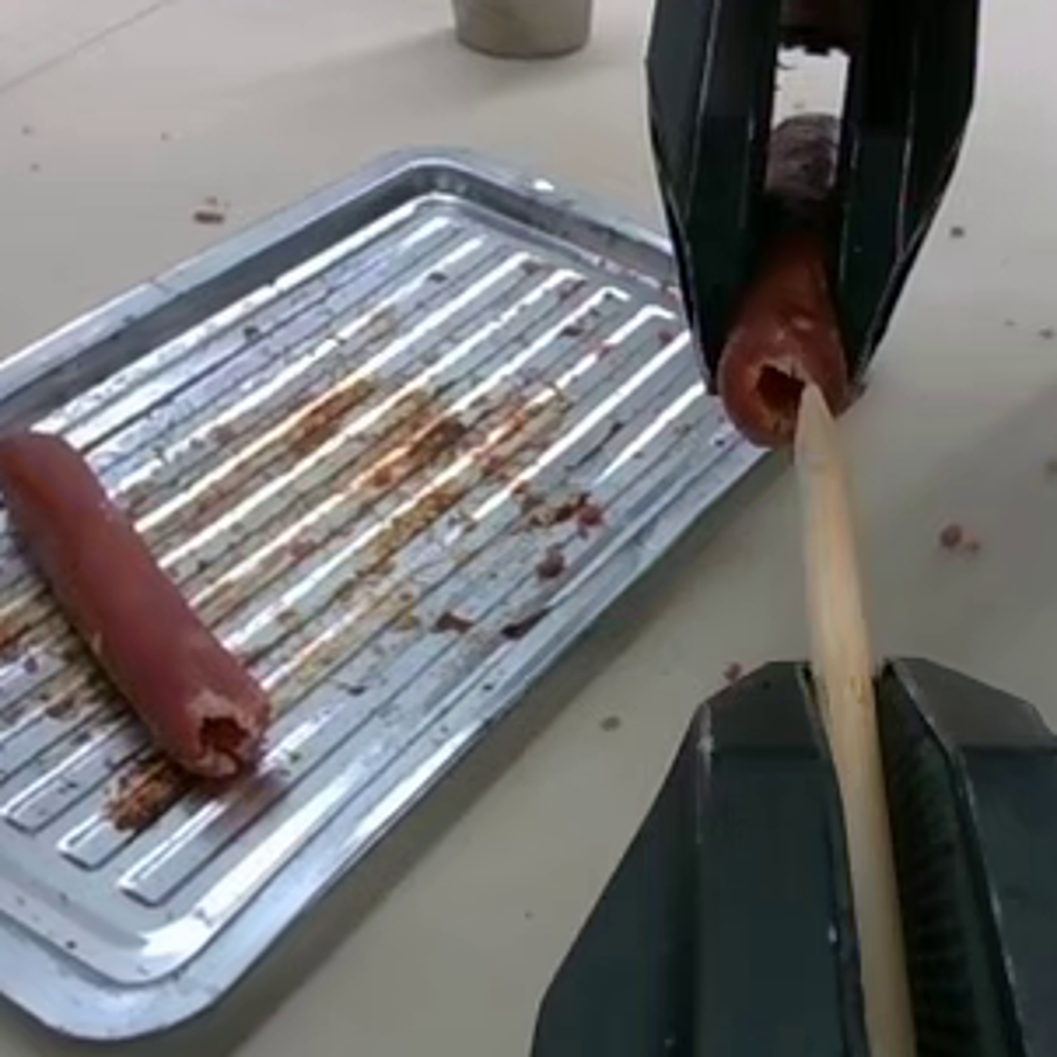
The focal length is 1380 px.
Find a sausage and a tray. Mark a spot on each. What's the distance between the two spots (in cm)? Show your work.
Sausage: at (201, 705), depth ≈ 21.1 cm
Tray: at (411, 425), depth ≈ 28.5 cm
Difference across the image ≈ 5.7 cm
Depth difference = 28.5 - 21.1 = 7.4 cm
Straight-line distance = sqrt(difference across the image^2 + depth difference^2) = sqrt(5.7^2 + 7.4^2) = 9.3 cm
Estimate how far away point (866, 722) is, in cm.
9.3
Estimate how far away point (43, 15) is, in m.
0.457
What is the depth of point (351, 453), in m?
0.276
